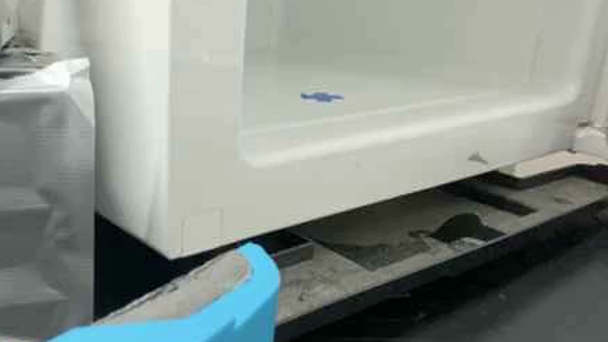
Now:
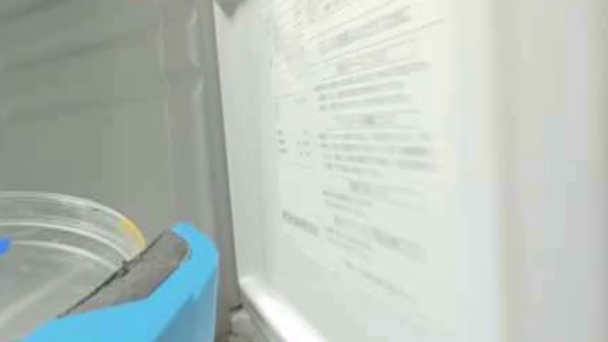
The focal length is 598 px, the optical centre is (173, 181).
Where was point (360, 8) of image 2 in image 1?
out of view
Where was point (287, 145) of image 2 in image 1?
out of view
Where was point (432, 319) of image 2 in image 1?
out of view
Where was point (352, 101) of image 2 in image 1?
out of view
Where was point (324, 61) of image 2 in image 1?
out of view
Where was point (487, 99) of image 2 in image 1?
out of view
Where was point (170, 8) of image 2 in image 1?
out of view
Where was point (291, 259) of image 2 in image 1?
out of view
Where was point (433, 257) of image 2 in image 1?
out of view
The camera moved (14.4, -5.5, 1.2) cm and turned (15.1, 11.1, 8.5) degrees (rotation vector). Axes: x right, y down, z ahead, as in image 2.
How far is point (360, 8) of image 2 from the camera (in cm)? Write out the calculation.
In image 1: out of view, so can't triangulate
Depth ~ 18.2 cm
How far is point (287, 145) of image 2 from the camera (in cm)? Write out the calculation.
In image 1: out of view, so can't triangulate
Depth ~ 26.7 cm
